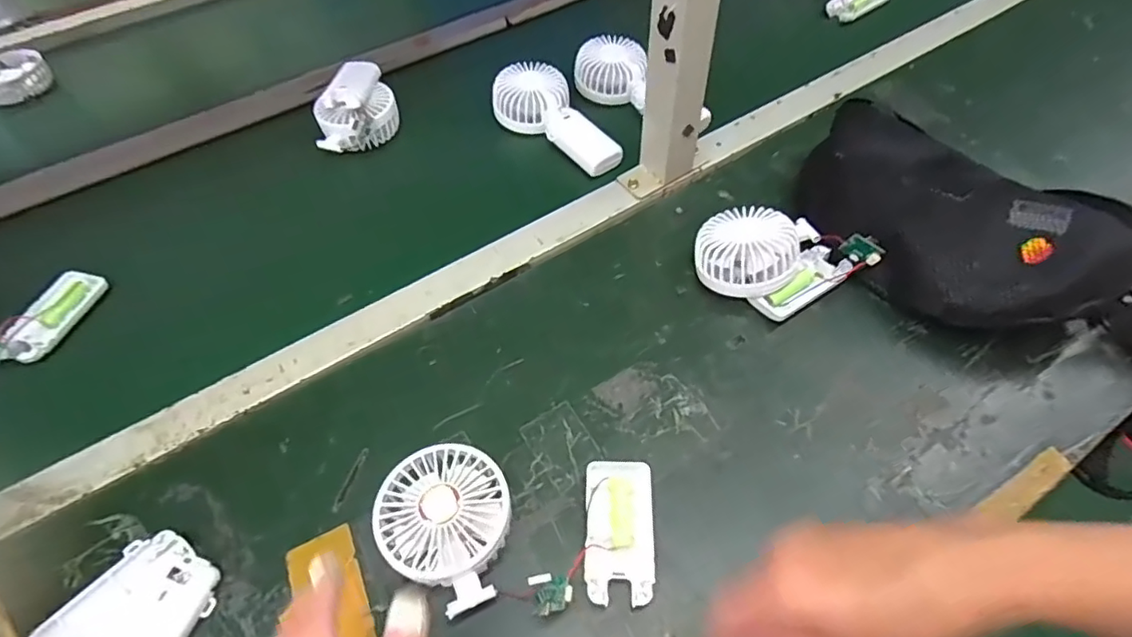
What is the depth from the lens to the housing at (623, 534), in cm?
40.6
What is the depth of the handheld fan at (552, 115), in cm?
65.6
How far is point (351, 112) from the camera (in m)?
0.64
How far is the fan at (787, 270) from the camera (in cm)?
52.4
